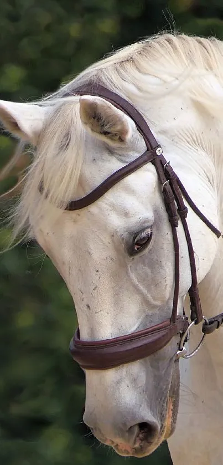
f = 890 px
Tell me how far it is between the surface at (208, 182) and the brown leather strap at (125, 346). Reply in plain English.
=> roughly 0.35 meters
From this vantage point, how far off is the surface at (217, 290)? Reply in plain English.
=> Close to 1.68 meters.
the camera and the brown leather strap at (125, 346) more than 0.63 meters apart? Return a boolean.
=> true
Distance of the surface at (29, 218) from the lens? Reply in plain English.
=> 1.57 meters, roughly.
Compute the depth of the surface at (208, 182) in camera coordinates. Reply in plain English.
=> That's 1.62 meters.
